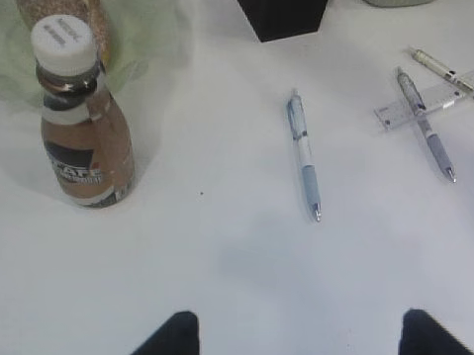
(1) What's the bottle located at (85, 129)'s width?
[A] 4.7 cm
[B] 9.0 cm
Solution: A
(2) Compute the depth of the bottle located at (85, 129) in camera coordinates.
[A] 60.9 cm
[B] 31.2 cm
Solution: B
